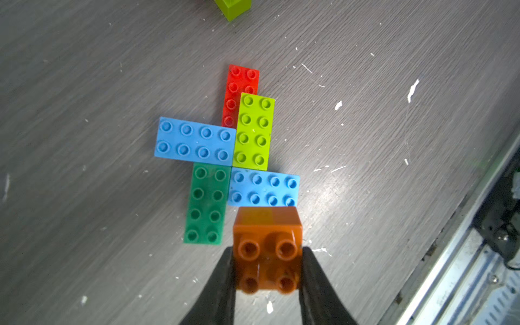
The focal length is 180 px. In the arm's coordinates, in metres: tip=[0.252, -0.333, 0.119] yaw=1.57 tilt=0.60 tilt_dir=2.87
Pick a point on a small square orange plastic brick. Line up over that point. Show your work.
Small square orange plastic brick: pixel (267, 225)
Spot straight below the gripper: (264, 259)
Gap right in the image ≈ -0.001 m
Gap up in the image ≈ 0.020 m
Image right, in the arm's axes = (cos(yaw), sin(yaw)) = (cos(1.57), sin(1.57)) = (0.001, 1.000)
Image up, in the arm's axes = (-sin(yaw), cos(yaw)) = (-1.000, 0.001)
Move = gap right × image right + gap up × image up = -0.001 × (0.001, 1.000) + 0.020 × (-1.000, 0.001) = (-0.020, -0.001) m
New position = tip + move = (0.252, -0.333) + (-0.020, -0.001) = (0.232, -0.334) m
Distance to move = √((-0.020)² + (-0.001)²) = 0.02002 m
Lined up to begin with (within 0.02 m)? 0.02002 ≥ 0.02, so no
